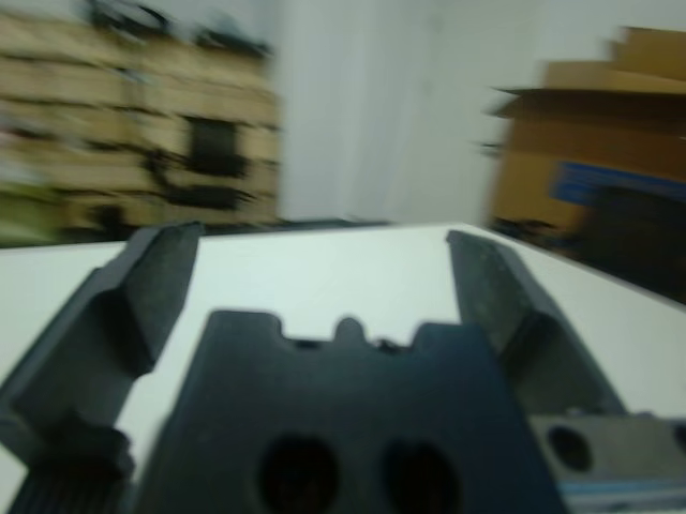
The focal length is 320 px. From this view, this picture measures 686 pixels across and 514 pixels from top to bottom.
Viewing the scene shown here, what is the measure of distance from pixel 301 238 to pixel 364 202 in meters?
2.423

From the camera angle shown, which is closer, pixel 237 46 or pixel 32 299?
pixel 32 299

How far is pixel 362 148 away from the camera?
2.788 m

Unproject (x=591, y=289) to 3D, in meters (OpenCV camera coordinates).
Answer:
(0.510, 0.059, 0.599)

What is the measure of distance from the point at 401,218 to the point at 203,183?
6.213 ft

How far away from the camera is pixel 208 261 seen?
521 millimetres

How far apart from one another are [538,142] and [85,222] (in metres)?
2.674

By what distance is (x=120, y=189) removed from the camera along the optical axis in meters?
2.220

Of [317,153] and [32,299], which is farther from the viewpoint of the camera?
[317,153]

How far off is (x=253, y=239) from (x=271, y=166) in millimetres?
2187

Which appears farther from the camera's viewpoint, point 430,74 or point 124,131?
point 430,74

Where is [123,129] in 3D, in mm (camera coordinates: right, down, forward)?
(-1347, -874, 2119)

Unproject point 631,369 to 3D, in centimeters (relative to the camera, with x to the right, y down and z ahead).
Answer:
(38.0, 13.8, 38.1)

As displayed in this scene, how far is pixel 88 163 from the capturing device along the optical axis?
207.8cm

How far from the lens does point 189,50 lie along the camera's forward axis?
84.61 inches

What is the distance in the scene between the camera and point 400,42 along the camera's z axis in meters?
2.586

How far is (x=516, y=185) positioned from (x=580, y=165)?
28.0 cm

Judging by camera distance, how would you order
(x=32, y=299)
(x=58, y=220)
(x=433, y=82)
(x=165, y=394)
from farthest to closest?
(x=433, y=82) > (x=58, y=220) > (x=32, y=299) > (x=165, y=394)

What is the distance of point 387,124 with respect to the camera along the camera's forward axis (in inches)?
110.61

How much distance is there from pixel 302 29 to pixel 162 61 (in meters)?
0.998

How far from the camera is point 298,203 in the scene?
275.1 centimetres

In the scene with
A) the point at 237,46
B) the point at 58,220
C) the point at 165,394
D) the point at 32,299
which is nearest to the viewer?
the point at 165,394

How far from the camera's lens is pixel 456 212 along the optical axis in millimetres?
2702
